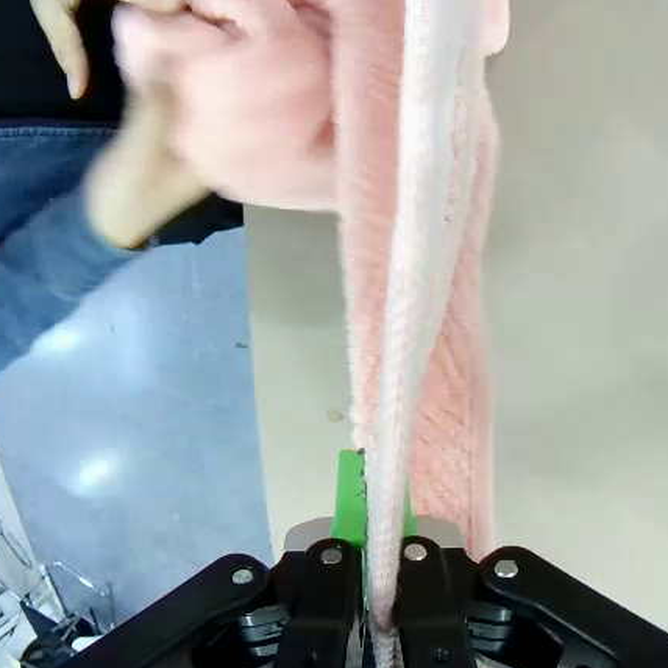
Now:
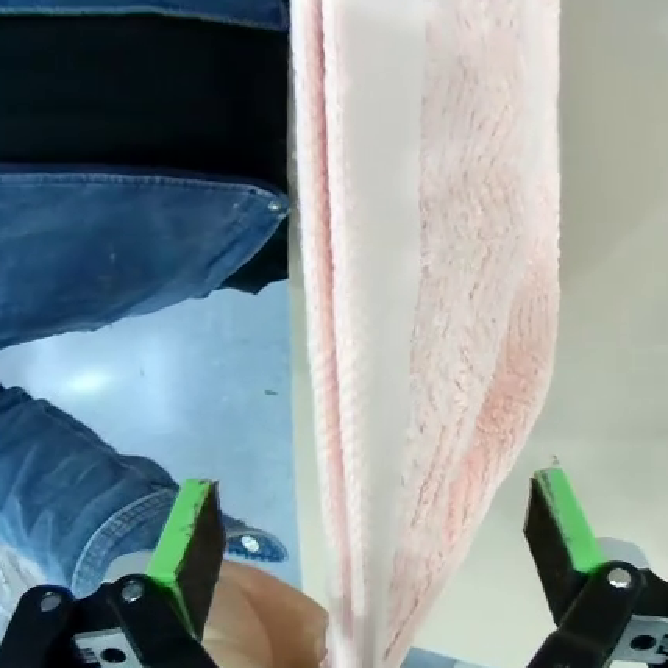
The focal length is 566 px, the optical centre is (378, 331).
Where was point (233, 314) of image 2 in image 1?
[199, 267]
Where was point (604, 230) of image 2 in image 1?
[564, 178]
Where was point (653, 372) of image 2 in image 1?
[615, 325]
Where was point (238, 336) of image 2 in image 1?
[206, 288]
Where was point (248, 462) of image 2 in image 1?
[221, 415]
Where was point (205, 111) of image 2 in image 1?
hidden
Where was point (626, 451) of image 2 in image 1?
[588, 406]
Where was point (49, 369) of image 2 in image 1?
hidden
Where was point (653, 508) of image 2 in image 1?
[616, 464]
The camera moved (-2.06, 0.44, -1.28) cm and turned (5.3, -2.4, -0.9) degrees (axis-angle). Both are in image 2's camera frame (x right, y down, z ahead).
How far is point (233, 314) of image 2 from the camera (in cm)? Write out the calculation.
Match in image 1: (199, 267)
Lens distortion: small
With the camera's turn undone = (199, 267) rotated by (-5.3, 2.4, 0.9) degrees = (226, 318)
Shift in x = 226 - 233 = -7 px, too small to triangulate
Estimated depth: about 180.4 cm
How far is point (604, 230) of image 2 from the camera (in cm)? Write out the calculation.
Match in image 1: (564, 178)
Lens distortion: too large to triangulate
Estimated depth: about 44.8 cm
